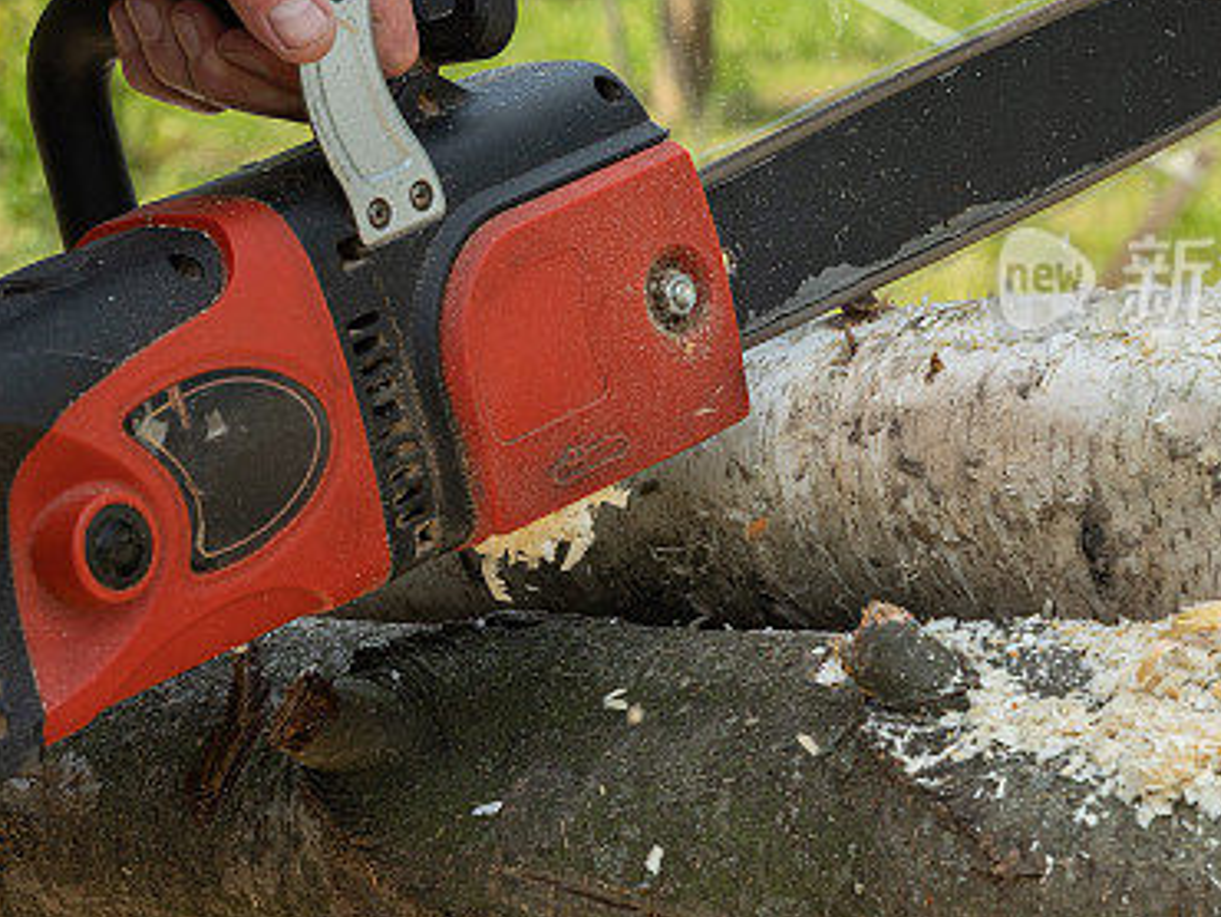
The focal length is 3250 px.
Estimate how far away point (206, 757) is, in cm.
129.2
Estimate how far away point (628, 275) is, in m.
1.22
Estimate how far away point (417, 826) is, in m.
1.24
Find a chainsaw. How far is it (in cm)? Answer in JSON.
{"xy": [351, 357], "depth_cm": 117.8}
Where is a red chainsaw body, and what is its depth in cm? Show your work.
Position in the image: (311, 446)
Edge pixels: (14, 585), (714, 249)
Span in pixels = √((714 - 14)² + (585 - 249)²) = 776 px
True span ≈ 27.9 cm
Distance from the camera = focal length × true span / span in pixels = 3250 × 27.9 / 776 = 116.8 cm
